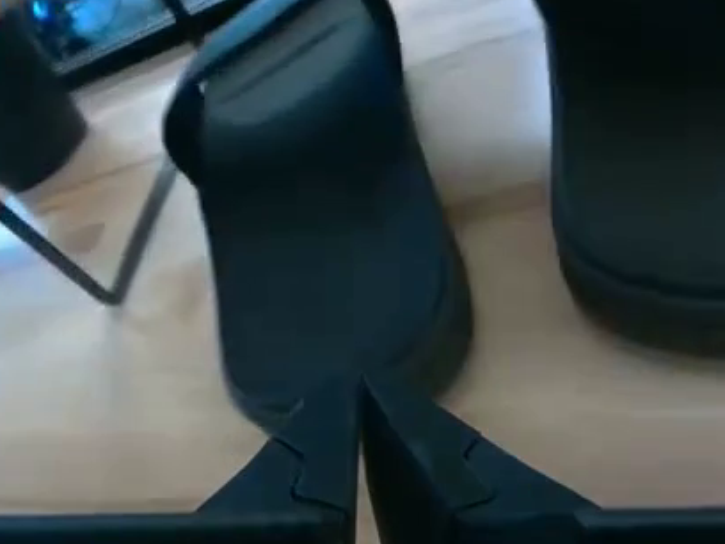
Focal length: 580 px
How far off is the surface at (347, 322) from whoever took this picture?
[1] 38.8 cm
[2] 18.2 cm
2
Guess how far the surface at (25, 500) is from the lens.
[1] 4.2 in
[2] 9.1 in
2
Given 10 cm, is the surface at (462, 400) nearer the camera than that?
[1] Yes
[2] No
2
